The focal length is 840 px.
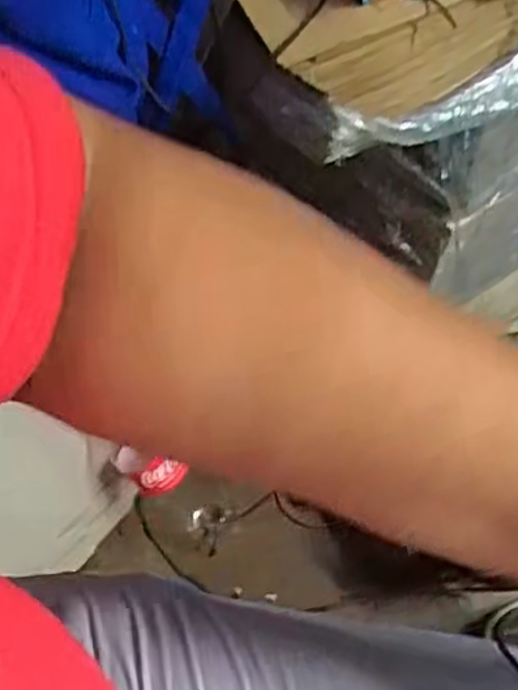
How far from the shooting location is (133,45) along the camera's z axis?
1.474 ft

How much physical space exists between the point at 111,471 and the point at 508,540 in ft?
1.75

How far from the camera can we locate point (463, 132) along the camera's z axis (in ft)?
1.56

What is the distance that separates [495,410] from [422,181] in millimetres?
373

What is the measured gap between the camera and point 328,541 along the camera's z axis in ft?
2.53

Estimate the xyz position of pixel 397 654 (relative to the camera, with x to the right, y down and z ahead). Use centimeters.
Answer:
(5.4, 12.1, 31.5)

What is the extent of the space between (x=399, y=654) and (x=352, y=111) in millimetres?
274

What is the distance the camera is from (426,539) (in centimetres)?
25.3

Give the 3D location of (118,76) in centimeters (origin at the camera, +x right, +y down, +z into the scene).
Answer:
(-6.6, -12.3, 40.9)

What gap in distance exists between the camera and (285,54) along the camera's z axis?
0.43 m

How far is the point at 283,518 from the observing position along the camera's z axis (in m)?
0.78

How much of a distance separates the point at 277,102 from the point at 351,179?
155 mm

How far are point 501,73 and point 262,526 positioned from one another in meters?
0.45

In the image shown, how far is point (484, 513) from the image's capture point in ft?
0.77

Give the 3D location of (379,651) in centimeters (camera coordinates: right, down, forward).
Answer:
(4.7, 12.0, 31.5)

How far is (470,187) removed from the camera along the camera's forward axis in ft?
1.77

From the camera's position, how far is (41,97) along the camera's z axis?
229 millimetres

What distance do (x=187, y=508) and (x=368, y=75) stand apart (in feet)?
1.51
